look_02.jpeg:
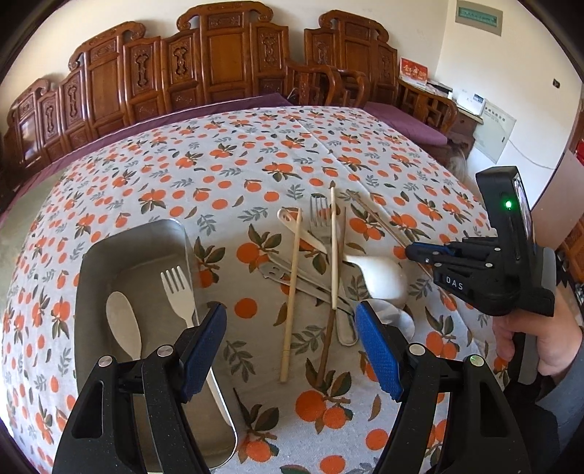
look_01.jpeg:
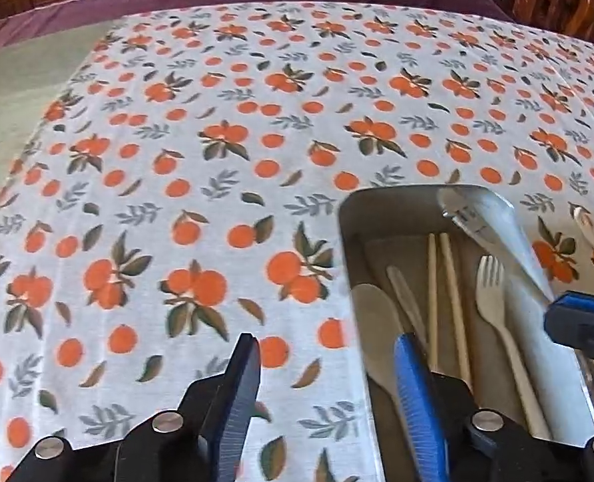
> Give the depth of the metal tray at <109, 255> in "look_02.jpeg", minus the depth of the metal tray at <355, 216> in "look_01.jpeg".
-8.8 centimeters
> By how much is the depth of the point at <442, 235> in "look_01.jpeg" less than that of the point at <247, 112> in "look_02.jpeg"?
24.4 centimeters
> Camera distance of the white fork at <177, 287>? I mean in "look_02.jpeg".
19.3 centimeters
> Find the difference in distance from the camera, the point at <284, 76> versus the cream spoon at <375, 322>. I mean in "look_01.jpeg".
20.2 centimeters
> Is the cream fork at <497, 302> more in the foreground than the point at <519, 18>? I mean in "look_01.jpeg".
yes
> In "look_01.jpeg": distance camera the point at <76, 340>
24.9 centimeters
